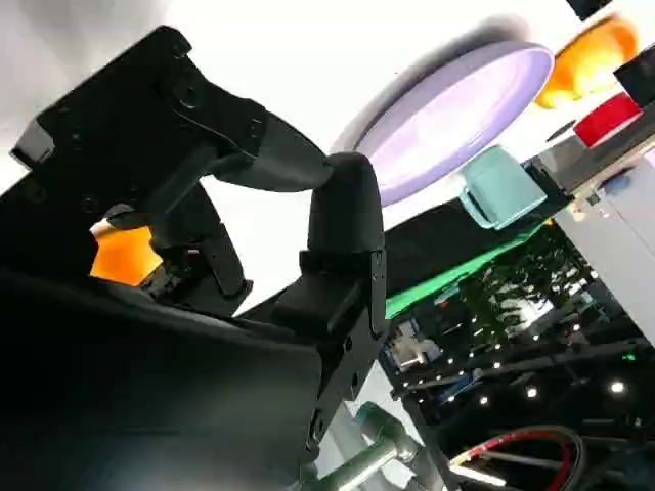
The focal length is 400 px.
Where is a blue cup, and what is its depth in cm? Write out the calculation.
Location: (501, 195)
Opposite edges: (467, 212), (523, 168)
Apparent span = √((523 − 467)² + (212 − 168)²) = 71 px
Actual span ≈ 9.4 cm
Depth = focal length × actual span ÷ apparent span = 400 × 9.4 ÷ 71 = 53.0 cm
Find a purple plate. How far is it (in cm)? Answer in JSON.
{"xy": [450, 114], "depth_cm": 34.3}
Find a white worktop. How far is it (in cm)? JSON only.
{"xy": [308, 61], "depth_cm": 20.3}
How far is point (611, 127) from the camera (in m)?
0.687
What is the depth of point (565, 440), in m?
3.925
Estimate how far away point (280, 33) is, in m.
0.178
